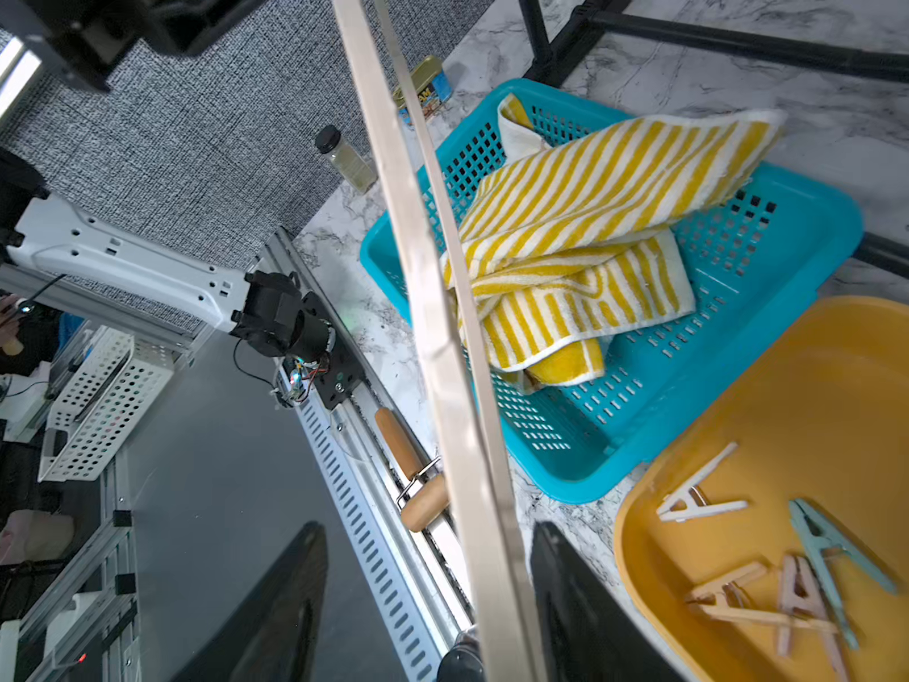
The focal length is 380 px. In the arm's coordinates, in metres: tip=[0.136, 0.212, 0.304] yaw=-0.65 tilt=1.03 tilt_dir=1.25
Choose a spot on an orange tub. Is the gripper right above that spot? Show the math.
Orange tub: at (853, 385)
Going straight down, the gripper lands at: (593, 547)
Offset right in the picture ≈ 0.199 m
Offset up in the picture ≈ 0.100 m
Picture right, in the arm's axes = (cos(yaw), sin(yaw)) = (cos(-0.65), sin(-0.65)) = (0.796, -0.605)
Picture up, in the arm's axes = (-sin(yaw), cos(yaw)) = (0.605, 0.796)
Move = offset right · picture right + offset up · picture up = 0.199 · (0.796, -0.605) + 0.100 · (0.605, 0.796) = (0.219, -0.041) m
New position = tip + move = (0.136, 0.212) + (0.219, -0.041) = (0.355, 0.171) m
Length of the move = √(0.219² + (-0.041)²) = 0.223 m
Lined up (within 0.02 m)? 0.223 ≥ 0.02, so no
